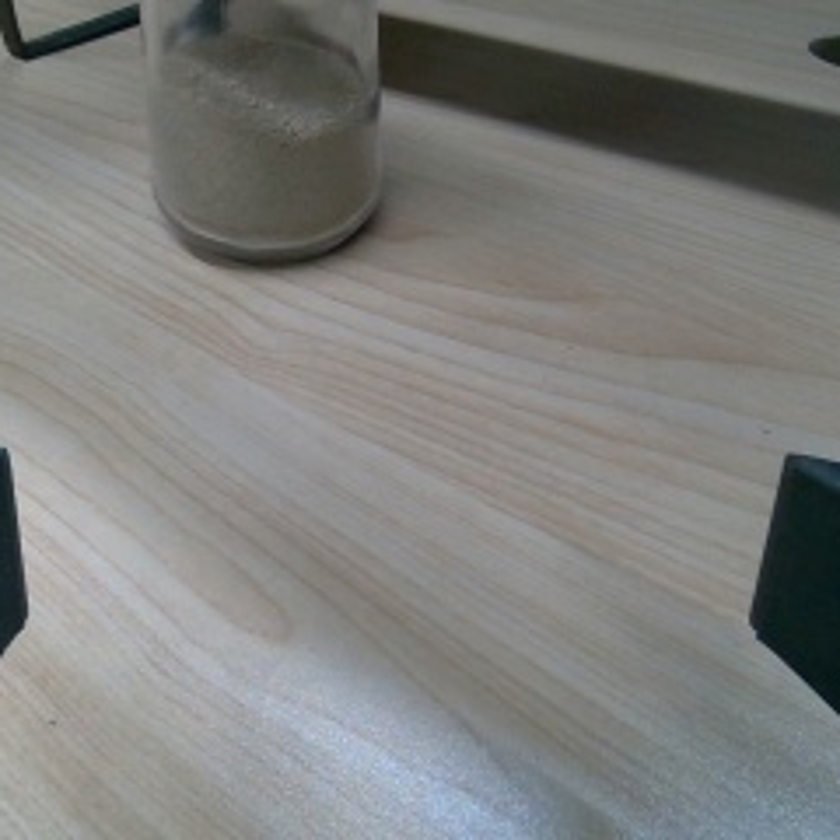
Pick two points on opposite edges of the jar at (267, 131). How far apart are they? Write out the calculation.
Actual size ~ 5.5 cm
Endpoints: (152, 131), (379, 131)
Apparent size = 379 - 152 = 227 px
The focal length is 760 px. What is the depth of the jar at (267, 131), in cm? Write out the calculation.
Depth = focal length * actual size / apparent size = 760 * 5.5 / 227 = 18.4 cm
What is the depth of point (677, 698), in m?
0.11
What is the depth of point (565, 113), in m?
0.25
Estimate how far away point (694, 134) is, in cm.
23.7
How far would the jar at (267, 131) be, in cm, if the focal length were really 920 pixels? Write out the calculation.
Depth = focal length * actual size / apparent size = 920 * 5.5 / 227 = 22.3 cm
